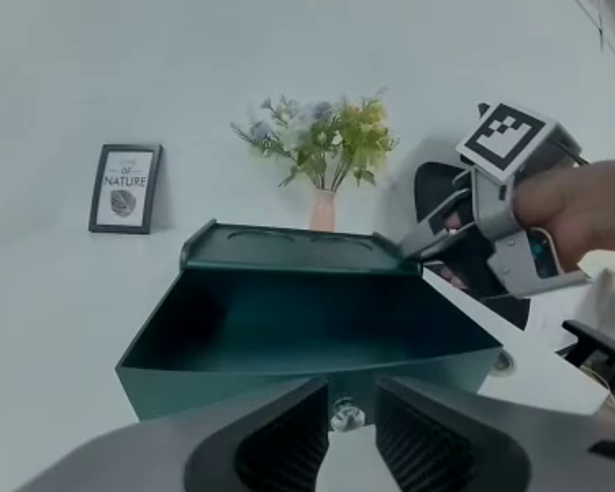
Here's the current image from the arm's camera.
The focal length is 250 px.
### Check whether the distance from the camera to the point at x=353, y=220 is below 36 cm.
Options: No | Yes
No

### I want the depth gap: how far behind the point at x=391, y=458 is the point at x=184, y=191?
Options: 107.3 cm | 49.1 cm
49.1 cm

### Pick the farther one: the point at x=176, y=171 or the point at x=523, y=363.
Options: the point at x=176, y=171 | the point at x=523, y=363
the point at x=176, y=171

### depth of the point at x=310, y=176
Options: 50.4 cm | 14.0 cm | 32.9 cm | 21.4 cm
50.4 cm

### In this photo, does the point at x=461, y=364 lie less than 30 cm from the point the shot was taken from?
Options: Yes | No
Yes

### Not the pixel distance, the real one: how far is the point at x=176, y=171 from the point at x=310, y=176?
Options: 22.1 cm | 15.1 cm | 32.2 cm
32.2 cm

